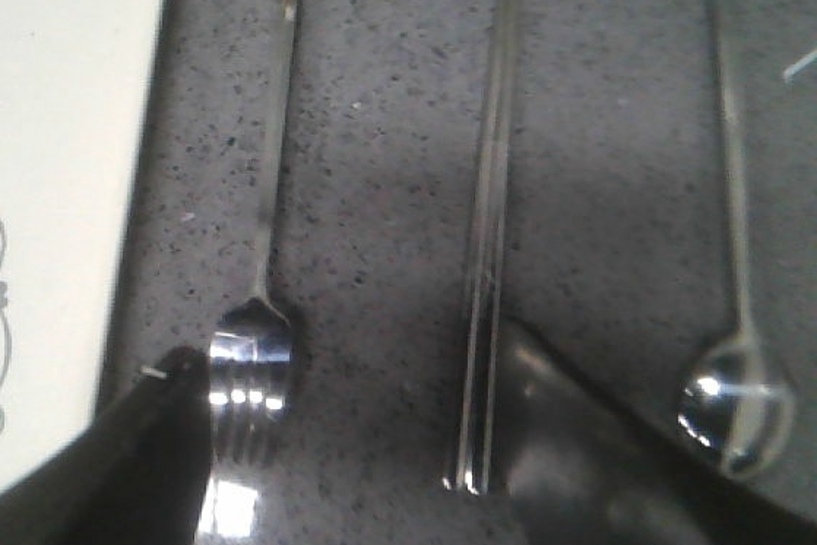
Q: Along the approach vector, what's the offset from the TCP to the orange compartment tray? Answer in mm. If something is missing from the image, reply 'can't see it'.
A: can't see it
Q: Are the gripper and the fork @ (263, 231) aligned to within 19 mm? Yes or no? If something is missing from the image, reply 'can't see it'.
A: No.
